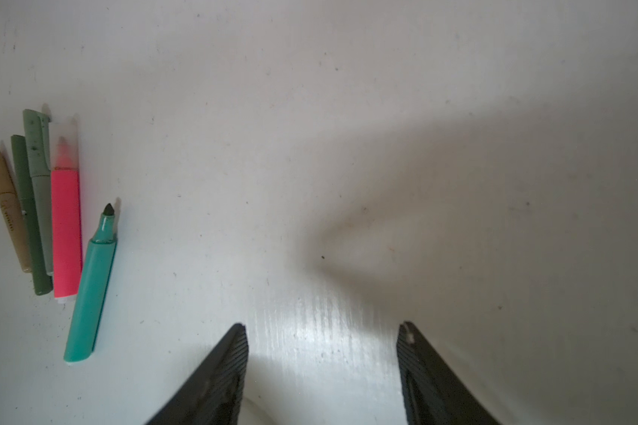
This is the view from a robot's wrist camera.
Input: From the fingertips, how far forward (along the gripper axis) is the dark green pen @ (31, 217)? (in inches)
Output: 5.2
Input: how far r the fingers from the pink marker @ (67, 225)
(in inches)
Output: 8.8
Input: what's the side-to-side gap from the fingers to the grey-green pen @ (40, 170)
(in inches) Use signs: + is left.
Output: 9.4
Input: Is the green marker @ (90, 294) sitting left or right of the fingertips?
Output: left
